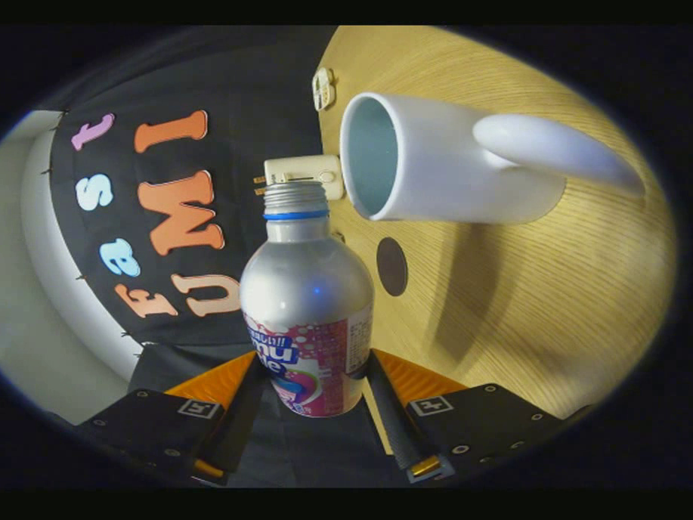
**Point to a silver bottle. If something is missing from the image, reply 'not visible'.**
[307, 288]

**What is the direct line distance between the spot at [220, 419] and the spot at [304, 368]? Use inches. Answer in a sentence.**
The 3D distance between the spot at [220, 419] and the spot at [304, 368] comes to 2 inches.

